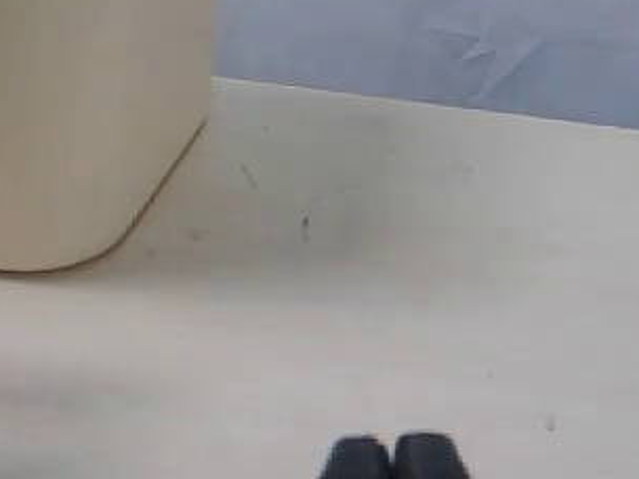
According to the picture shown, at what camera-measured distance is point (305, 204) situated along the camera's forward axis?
1.851 ft

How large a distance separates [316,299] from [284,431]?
9.4 centimetres

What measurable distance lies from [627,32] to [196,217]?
38.1cm

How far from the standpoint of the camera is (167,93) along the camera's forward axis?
1.774 ft

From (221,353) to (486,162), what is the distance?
0.245 meters

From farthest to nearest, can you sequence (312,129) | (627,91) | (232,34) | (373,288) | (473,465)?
(232,34), (627,91), (312,129), (373,288), (473,465)

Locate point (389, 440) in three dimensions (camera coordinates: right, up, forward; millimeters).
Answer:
(28, -79, 406)

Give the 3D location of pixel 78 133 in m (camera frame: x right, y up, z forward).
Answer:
(-0.101, 0.045, 0.447)

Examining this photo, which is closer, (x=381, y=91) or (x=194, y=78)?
(x=194, y=78)

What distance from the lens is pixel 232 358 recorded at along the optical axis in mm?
447

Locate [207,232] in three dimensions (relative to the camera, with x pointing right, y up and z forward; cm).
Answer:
(-5.7, 0.4, 53.5)

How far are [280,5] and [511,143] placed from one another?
255mm

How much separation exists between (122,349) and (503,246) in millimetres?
206

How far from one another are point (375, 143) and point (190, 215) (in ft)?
0.467

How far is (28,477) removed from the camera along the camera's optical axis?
1.253ft

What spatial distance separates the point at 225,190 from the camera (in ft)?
1.888

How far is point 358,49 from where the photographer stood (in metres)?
0.813

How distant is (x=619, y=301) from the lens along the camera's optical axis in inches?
19.67

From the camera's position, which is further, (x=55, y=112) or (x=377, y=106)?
(x=377, y=106)

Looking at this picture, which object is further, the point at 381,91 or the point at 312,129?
the point at 381,91

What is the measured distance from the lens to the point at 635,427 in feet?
1.378

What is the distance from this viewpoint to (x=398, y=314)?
48.0 cm

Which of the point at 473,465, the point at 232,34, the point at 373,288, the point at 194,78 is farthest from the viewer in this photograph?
the point at 232,34
